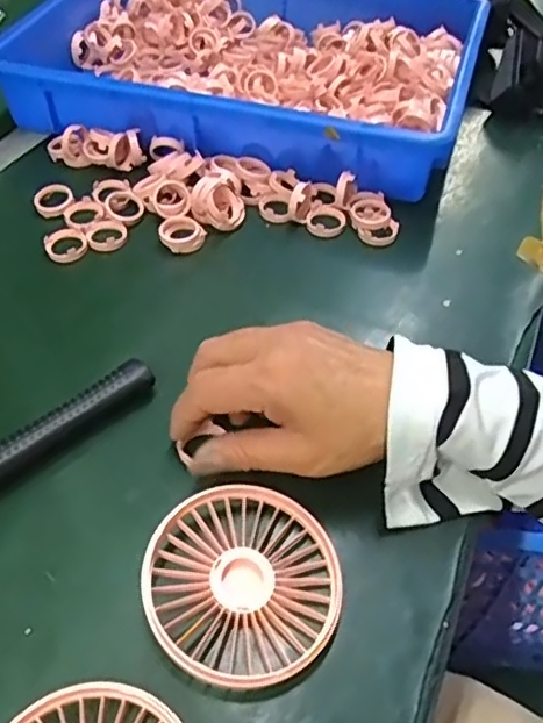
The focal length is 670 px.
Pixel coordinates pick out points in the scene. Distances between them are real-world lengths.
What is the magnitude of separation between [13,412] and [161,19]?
39.7 cm

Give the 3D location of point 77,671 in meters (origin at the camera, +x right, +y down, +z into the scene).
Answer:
(-0.084, 0.134, 0.294)

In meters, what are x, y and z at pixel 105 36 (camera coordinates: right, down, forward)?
(-0.152, -0.298, 0.604)

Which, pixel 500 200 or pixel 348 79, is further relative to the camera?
pixel 348 79

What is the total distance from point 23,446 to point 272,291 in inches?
7.41

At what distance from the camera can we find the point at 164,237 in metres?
0.457

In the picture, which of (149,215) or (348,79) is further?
(348,79)

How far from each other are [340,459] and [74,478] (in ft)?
0.467

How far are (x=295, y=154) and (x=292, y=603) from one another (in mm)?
314

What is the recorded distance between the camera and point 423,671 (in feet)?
0.977

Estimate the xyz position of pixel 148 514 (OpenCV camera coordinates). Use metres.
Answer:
(-0.062, 0.077, 0.342)

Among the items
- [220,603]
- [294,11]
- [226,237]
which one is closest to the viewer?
[220,603]

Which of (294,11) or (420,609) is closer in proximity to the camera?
(420,609)

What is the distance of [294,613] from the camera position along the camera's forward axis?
31.0cm

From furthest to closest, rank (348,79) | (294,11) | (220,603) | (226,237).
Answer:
(294,11), (348,79), (226,237), (220,603)

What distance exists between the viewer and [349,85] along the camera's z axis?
545mm

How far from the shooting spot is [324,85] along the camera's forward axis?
0.541 meters

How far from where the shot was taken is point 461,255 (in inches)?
18.18

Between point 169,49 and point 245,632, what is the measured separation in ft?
1.662

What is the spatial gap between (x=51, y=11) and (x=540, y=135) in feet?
1.423

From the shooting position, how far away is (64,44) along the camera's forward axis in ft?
1.930

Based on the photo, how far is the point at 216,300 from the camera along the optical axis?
44.0 centimetres

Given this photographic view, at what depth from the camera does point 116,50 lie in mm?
593
